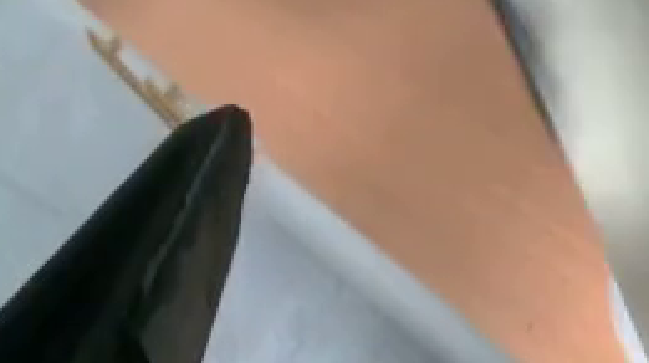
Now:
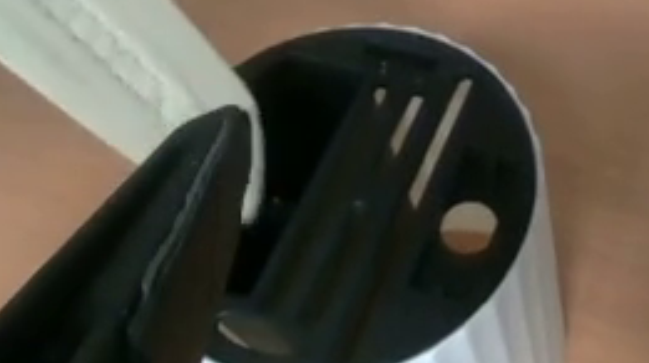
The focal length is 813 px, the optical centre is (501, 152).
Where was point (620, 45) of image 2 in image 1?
out of view
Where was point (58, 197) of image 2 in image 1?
[405, 23]
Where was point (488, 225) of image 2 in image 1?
out of view
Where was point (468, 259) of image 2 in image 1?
out of view
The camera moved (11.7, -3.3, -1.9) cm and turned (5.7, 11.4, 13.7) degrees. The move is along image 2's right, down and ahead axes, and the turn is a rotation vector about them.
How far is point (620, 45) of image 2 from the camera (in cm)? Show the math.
Match in image 1: out of view, so can't triangulate
Depth by eye ~ 57.9 cm
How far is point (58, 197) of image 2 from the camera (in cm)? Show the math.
Match in image 1: (405, 23)
Lens distortion: small
Without the rotation = (405, 23) rotated by (-5.7, -11.4, -13.7) degrees = (218, 147)
Disparity in x = 218 - 58 = 160 px
Pixels from centre = 218 - 501 = -283 px
Depth = (focal length * move right - pixels from centre * move ahead) / disparity = (813 * 11.7 - (-283) * (-1.9)) / 160 = (9512.1 - 537.7) / 160 = 8974.4 / 160 = 56.1 cm
